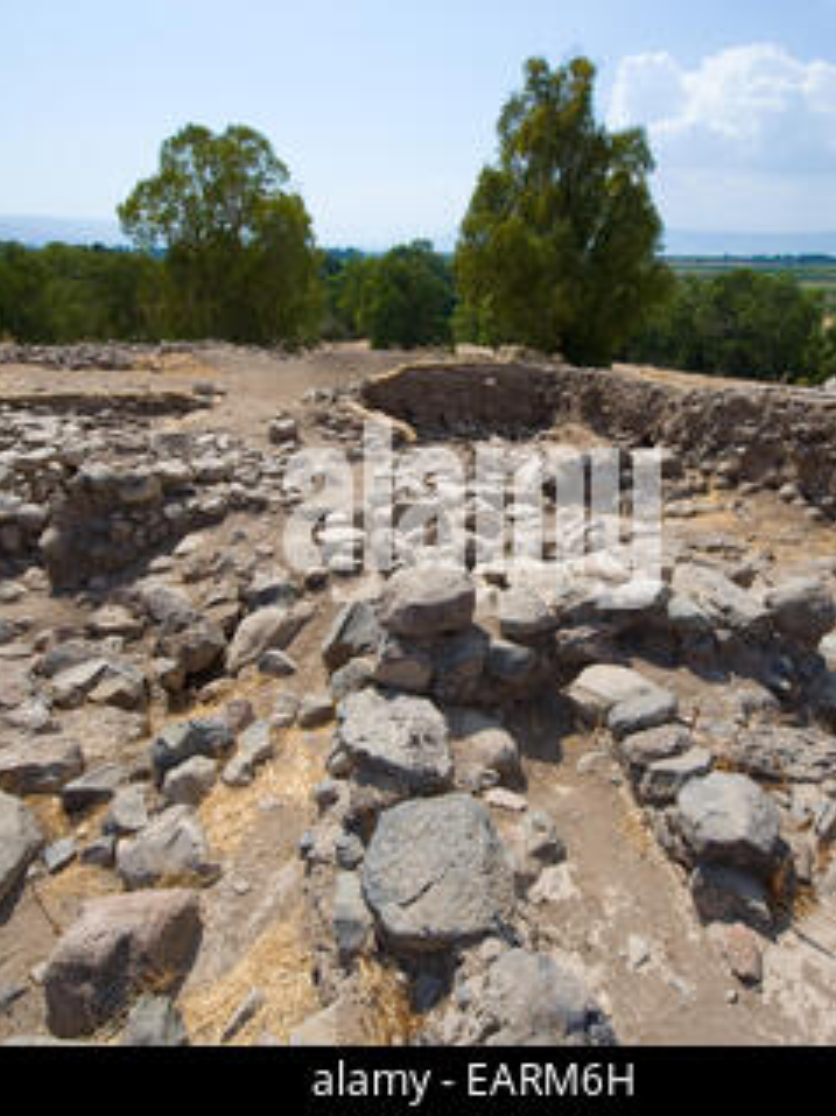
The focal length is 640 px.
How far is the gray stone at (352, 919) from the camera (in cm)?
260.4
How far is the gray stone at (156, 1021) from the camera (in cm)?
233.6
